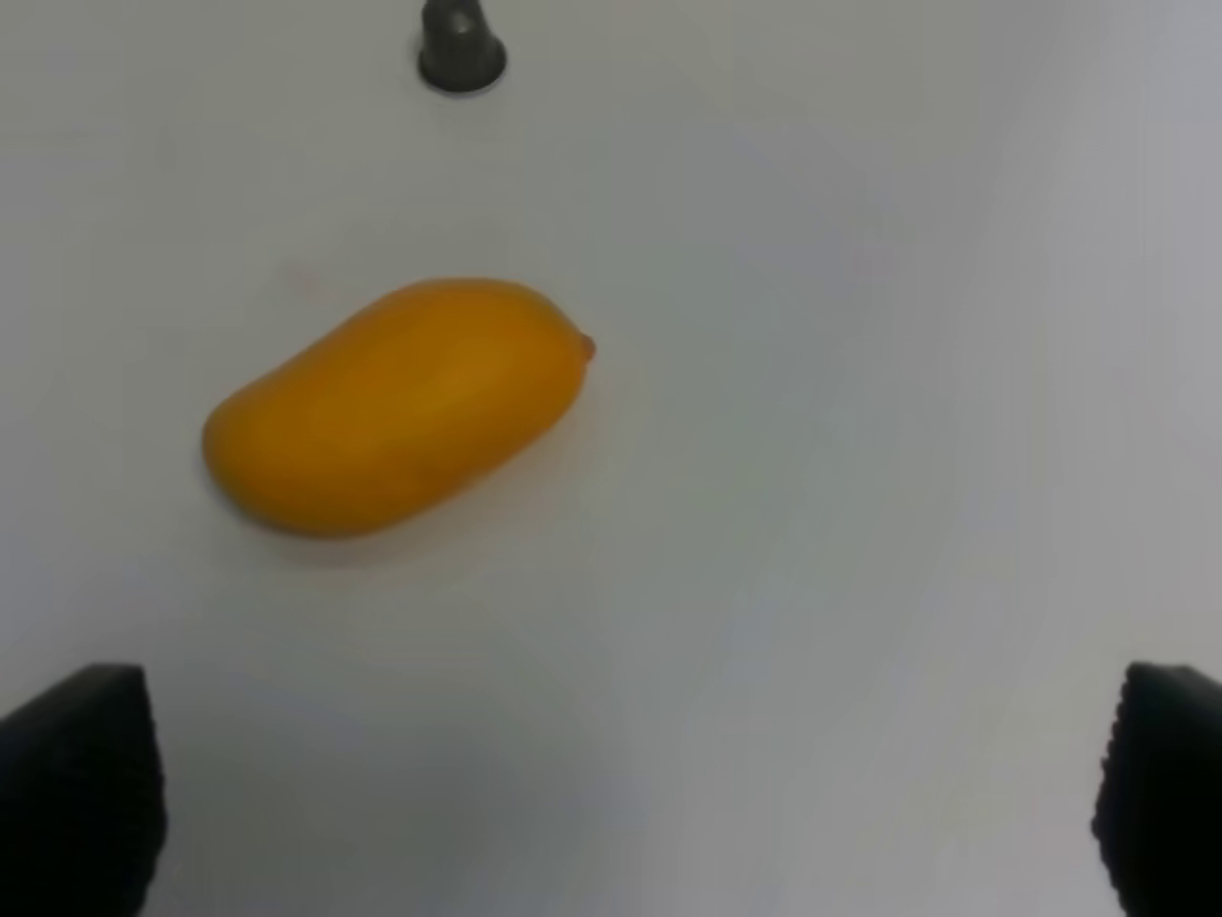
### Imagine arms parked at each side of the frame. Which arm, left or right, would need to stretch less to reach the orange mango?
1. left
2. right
1. left

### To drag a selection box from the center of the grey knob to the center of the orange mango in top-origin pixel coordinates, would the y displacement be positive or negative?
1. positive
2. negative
1. positive

